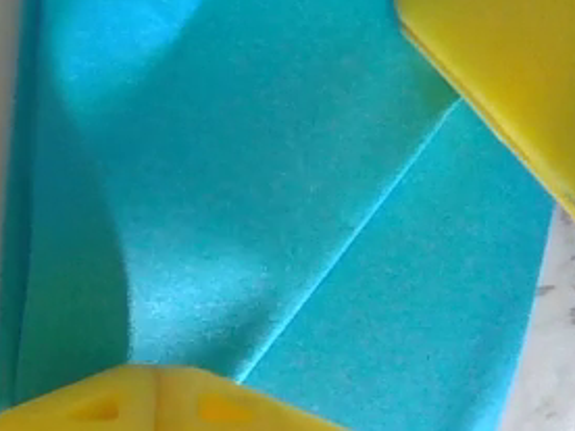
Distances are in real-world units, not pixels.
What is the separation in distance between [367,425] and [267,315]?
1.28 inches

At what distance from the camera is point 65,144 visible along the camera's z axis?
0.078m

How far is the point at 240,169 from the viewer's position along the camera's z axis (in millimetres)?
94

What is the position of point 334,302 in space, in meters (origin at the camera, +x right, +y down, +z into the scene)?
(0.006, 0.012, 0.113)

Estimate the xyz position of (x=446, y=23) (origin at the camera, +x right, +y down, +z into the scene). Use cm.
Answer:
(1.8, -2.2, 9.4)

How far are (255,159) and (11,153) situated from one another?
1.16 inches

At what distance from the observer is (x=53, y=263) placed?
8.2 cm

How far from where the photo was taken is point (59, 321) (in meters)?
0.084

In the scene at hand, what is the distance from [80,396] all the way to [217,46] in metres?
0.039

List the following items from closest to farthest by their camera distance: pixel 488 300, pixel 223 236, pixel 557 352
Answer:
pixel 223 236 → pixel 488 300 → pixel 557 352

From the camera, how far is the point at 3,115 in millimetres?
74

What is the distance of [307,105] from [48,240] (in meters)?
0.035

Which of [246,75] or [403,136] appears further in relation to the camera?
[403,136]

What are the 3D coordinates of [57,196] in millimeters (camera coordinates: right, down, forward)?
(-23, -2, 79)

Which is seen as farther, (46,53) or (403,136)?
(403,136)

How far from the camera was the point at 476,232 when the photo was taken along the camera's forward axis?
12.9 cm

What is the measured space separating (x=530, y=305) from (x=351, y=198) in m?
0.054

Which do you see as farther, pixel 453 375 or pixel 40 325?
pixel 453 375

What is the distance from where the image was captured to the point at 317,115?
9.9 centimetres

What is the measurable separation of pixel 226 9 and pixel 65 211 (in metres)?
0.027

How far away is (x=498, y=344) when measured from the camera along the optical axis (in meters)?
0.144

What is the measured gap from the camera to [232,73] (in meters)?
0.088

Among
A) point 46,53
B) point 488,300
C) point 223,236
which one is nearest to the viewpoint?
point 46,53
